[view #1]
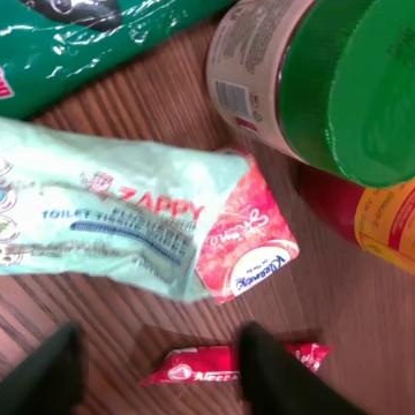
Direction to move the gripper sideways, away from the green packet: right.
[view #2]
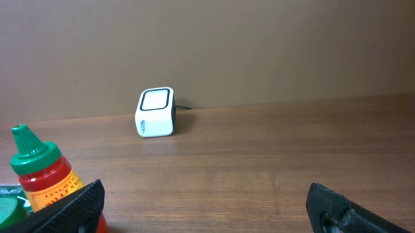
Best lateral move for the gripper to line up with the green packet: left.
